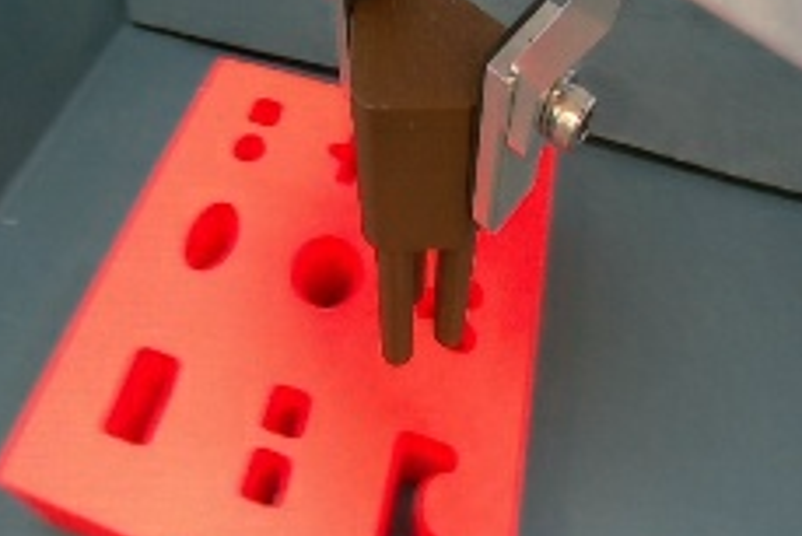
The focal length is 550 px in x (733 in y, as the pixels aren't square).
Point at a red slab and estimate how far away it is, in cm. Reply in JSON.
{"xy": [222, 411], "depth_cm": 25.8}
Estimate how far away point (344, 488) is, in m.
0.243
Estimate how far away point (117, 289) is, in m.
0.287
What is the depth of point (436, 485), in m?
0.244
